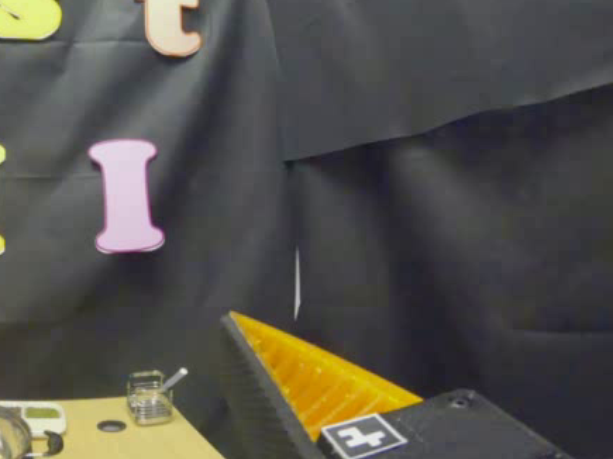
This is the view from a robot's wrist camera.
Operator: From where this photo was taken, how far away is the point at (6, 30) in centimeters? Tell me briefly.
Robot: The depth is 84 cm.
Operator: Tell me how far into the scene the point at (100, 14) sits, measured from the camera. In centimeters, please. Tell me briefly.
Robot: Looks like 100 cm.
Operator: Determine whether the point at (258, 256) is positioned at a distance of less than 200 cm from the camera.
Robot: Yes
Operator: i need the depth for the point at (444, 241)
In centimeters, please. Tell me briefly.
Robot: Estimated at 87 cm.
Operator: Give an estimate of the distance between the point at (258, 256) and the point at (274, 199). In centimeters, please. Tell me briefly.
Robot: About 17 cm.
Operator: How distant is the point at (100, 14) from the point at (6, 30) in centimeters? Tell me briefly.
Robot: Close to 27 cm.
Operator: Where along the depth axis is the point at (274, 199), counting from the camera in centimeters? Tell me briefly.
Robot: It's roughly 119 cm from the lens.
